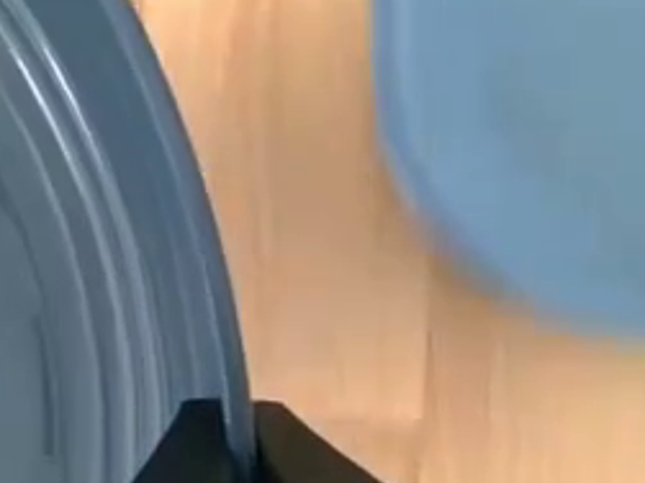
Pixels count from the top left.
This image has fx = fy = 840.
Identify the one closer to the camera: pixel (607, 199) or pixel (242, 448). Answer in a sentence.
That would be pixel (242, 448).

Identify the one closer to the camera: pixel (335, 44) or pixel (636, 278). Answer in a sentence.
That would be pixel (636, 278).

Camera-to-pixel (620, 435) range, in centimeters? Tell me briefly.
Roughly 24.8 centimetres.

How far from the camera would you say pixel (561, 21) is, in centimeters? Tell me briefly.
Somewhere near 24.5 centimetres.

